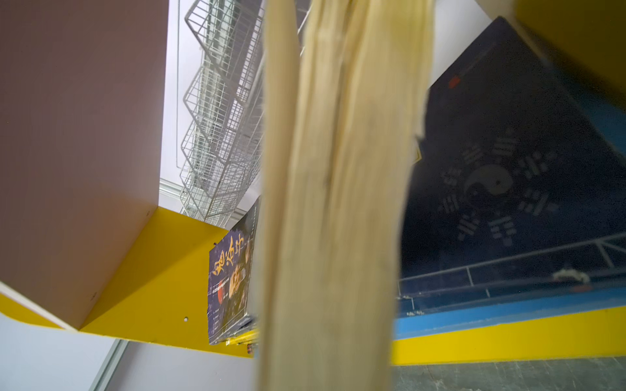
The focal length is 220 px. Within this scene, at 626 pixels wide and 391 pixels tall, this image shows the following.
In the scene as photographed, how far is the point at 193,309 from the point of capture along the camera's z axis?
37.4 cm

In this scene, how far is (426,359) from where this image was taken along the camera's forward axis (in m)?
0.27

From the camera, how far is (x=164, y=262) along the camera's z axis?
385 mm

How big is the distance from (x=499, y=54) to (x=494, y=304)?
0.409ft

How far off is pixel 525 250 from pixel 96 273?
0.42 meters

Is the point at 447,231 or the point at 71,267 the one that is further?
the point at 71,267

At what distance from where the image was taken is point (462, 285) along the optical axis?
0.12 metres

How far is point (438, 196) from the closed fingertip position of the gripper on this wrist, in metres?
0.09

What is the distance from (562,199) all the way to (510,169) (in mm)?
21

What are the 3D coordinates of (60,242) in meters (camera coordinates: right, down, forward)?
(-0.216, 0.043, 0.185)

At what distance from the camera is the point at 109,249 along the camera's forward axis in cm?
28.7

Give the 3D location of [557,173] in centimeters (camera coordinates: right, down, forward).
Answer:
(10.0, -0.6, 9.1)

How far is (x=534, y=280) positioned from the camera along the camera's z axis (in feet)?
0.31

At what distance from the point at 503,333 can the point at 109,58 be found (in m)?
0.40

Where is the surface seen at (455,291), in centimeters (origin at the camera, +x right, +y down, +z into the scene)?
(7.6, 5.2, 11.9)

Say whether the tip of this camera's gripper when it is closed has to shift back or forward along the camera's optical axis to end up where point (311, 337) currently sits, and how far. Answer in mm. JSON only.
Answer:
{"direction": "back", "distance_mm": 21}

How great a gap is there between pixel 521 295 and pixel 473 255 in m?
0.02

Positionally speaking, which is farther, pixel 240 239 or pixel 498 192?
pixel 240 239

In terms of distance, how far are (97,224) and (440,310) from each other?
1.068 ft

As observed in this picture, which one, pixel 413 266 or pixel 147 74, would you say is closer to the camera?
pixel 413 266

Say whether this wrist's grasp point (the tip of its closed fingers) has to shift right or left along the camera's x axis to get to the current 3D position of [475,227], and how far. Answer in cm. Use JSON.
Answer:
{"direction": "right", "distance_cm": 8.2}

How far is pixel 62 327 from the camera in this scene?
0.27 m

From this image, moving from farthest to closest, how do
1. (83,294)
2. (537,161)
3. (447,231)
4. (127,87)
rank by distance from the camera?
(83,294) → (127,87) → (447,231) → (537,161)

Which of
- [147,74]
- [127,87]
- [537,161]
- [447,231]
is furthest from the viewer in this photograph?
[147,74]

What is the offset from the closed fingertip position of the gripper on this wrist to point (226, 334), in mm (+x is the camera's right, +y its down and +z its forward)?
(-122, 136, 204)

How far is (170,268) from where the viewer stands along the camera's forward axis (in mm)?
385

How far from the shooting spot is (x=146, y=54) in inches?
7.88
